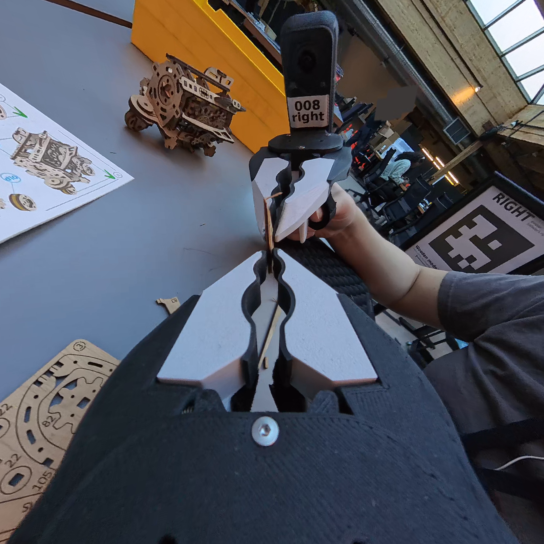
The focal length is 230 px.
Not the pixel distance, the real one: how far is the spot at (526, 403) from the spot at (184, 293)?
0.350 m
Not the pixel distance, the real one: how far is the spot at (110, 286) from the spot at (449, 331)?
0.448 m
Not the pixel distance, the real one: how far is the spot at (277, 67) from the spot at (508, 92)?
6.794 m
Need the closer of the spot at (110, 286) and the spot at (449, 331) to the camera.
the spot at (110, 286)
What's nearer the camera in this picture, the spot at (277, 67) or the spot at (526, 403)?
the spot at (526, 403)
Please report the distance between the lens and the spot at (508, 92).
4.940 m
Is the spot at (184, 293) more remote from the camera than the spot at (531, 94)?
no
